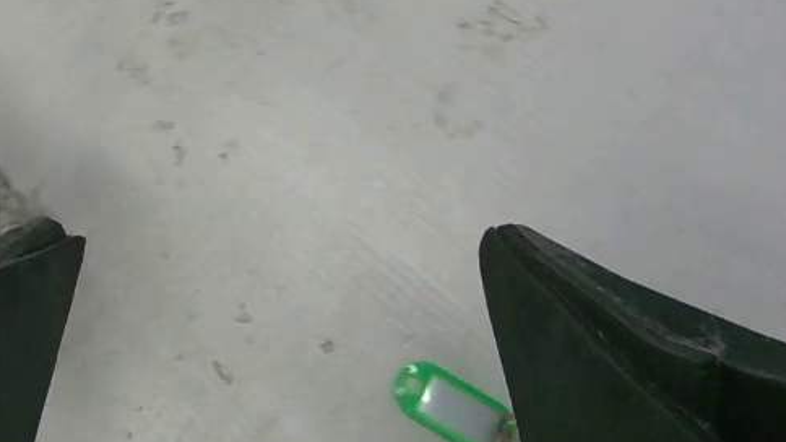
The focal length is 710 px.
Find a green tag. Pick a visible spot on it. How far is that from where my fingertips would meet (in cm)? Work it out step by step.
Where the fingertips would meet: pixel (276, 231), depth ≈ 14.9 cm
Green tag: pixel (440, 402), depth ≈ 27.2 cm
Forward = object depth − fingertip depth = 27.2 − 14.9 = 12.3 cm
Right of the fingertips ≈ 6.1 cm
Down from the fingertips ≈ 8.1 cm
Total distance = √(forward² + right² + down²) = √(12.3² + 6.1² + 8.1²) = 15.9 cm
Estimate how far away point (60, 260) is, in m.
0.14
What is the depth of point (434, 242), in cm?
29.1
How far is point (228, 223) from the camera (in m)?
0.31
